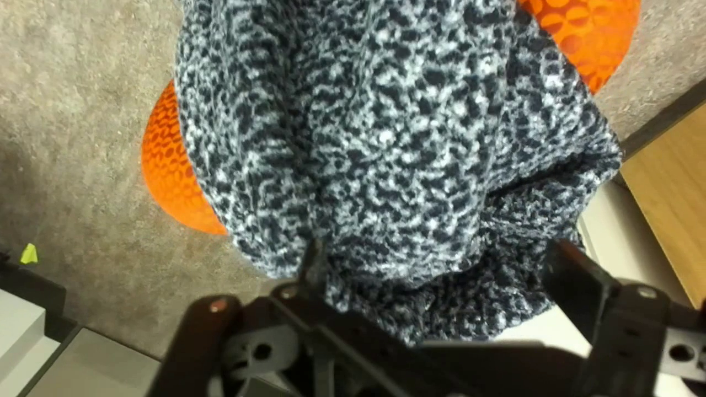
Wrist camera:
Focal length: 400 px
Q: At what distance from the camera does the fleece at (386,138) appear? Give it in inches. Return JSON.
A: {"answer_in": 9.4}
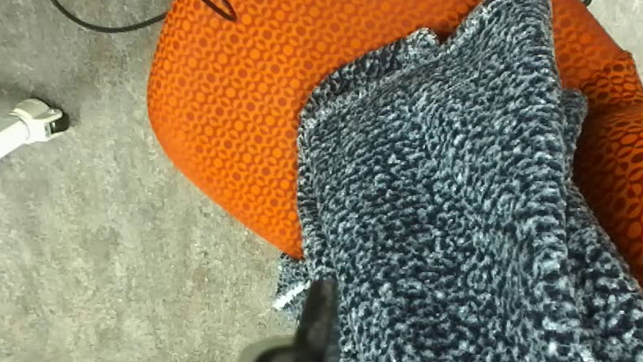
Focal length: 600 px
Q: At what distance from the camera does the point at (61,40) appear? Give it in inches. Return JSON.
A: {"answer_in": 55.0}
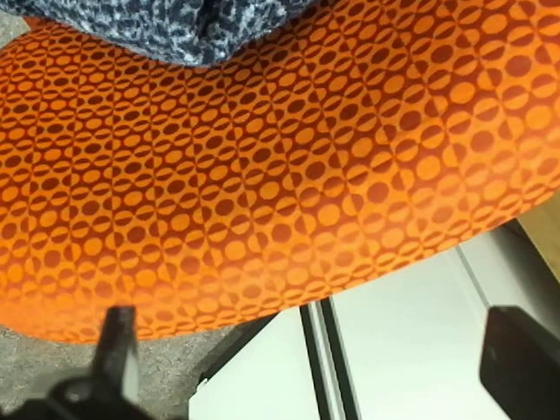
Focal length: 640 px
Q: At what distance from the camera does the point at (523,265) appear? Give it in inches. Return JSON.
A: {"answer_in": 53.9}
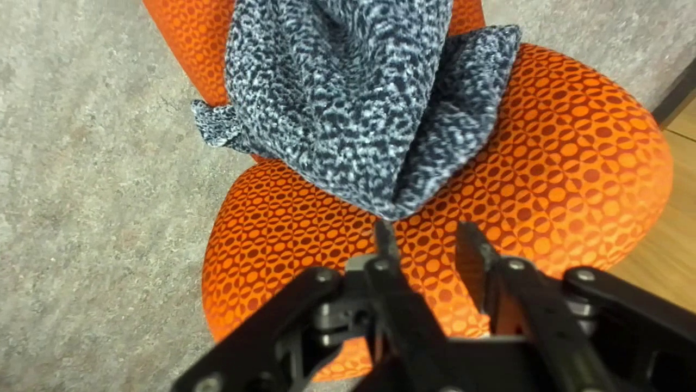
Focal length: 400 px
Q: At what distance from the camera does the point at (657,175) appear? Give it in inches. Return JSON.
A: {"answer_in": 12.9}
